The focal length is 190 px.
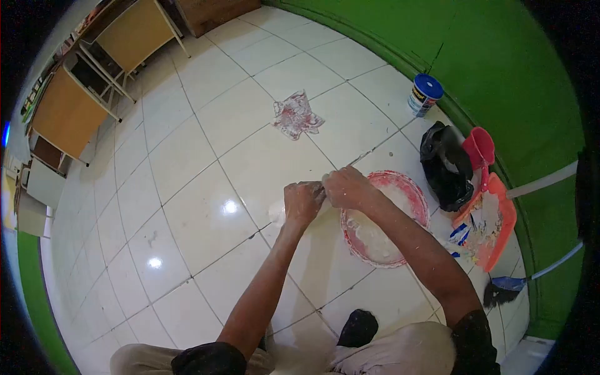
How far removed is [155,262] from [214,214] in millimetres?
338

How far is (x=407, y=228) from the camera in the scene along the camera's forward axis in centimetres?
30.4

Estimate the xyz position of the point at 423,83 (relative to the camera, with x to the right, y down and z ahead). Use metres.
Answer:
(0.439, -0.389, 0.477)

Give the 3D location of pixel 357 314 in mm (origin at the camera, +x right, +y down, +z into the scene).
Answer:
(172, 344, 458)

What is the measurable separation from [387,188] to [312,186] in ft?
0.899

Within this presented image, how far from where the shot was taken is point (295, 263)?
1.746 feet

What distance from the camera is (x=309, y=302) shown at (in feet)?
1.620

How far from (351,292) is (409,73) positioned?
3.019ft

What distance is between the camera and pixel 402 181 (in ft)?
1.775

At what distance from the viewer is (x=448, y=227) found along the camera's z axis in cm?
48.9

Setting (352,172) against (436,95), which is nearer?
(352,172)

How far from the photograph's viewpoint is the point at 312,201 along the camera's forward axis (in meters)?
0.427

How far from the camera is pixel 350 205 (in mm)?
371

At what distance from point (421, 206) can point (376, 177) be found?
0.598ft

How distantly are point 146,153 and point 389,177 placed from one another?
1019mm

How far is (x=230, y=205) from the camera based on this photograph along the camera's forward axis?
582mm

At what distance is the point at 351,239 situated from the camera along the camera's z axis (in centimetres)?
51.0

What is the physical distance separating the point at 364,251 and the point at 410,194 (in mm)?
237

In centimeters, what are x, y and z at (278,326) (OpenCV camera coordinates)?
(-5.7, 40.1, 48.9)
